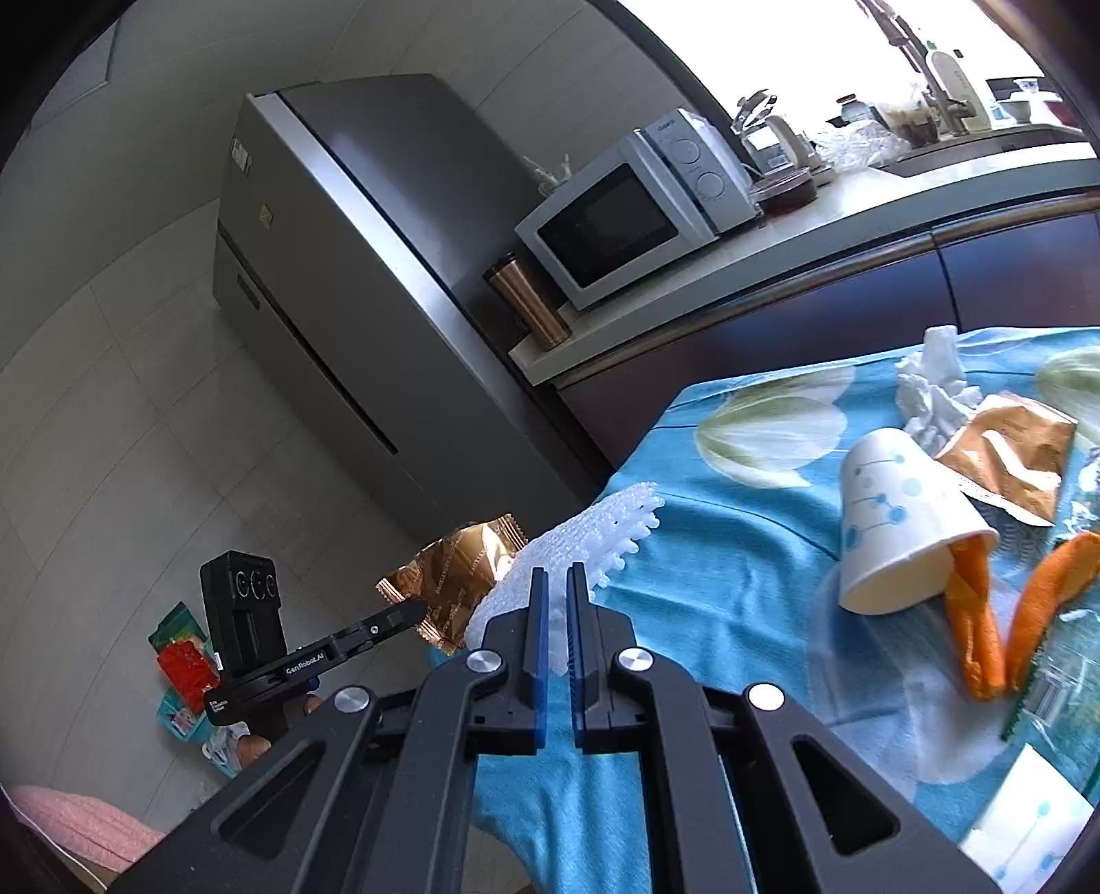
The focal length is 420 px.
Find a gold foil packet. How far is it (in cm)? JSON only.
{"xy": [456, 569], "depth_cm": 26.5}
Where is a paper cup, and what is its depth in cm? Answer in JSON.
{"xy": [903, 504], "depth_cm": 13.7}
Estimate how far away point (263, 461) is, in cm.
122.8
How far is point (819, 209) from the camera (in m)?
0.45
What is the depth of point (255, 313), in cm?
99.8
